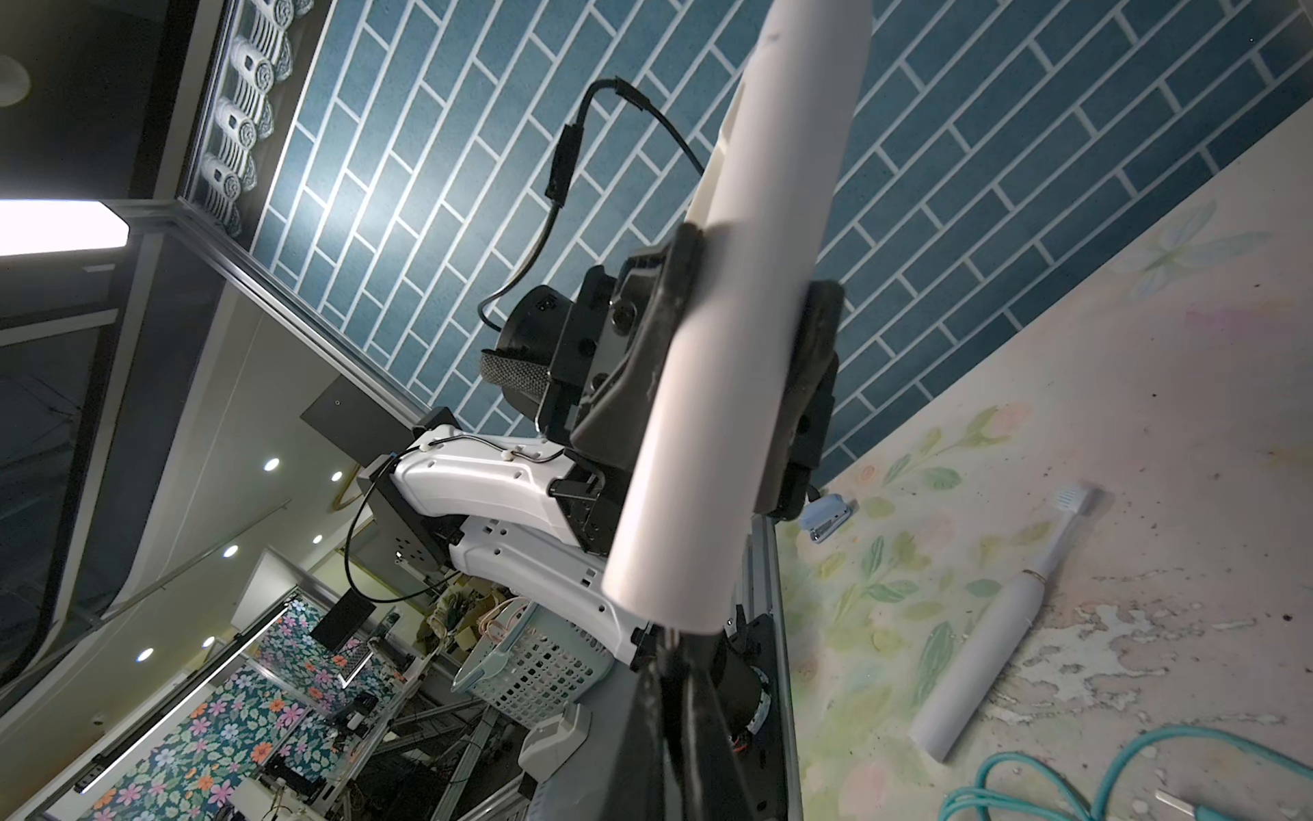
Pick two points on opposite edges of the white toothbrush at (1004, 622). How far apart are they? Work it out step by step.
Physical span ≈ 22.1 cm
Edges: (923, 750), (1091, 486)
Span in pixels = √((1091 - 923)² + (750 - 486)²) = 313 px
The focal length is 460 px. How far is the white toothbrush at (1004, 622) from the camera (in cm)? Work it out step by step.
Depth = focal length · physical span / span in pixels = 460 · 22.1 / 313 = 32.5 cm
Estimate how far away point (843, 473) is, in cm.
62.4
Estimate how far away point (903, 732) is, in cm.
33.9
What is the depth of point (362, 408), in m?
0.790
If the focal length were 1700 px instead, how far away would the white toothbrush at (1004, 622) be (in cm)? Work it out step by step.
Depth = focal length · physical span / span in pixels = 1700 · 22.1 / 313 = 120.0 cm
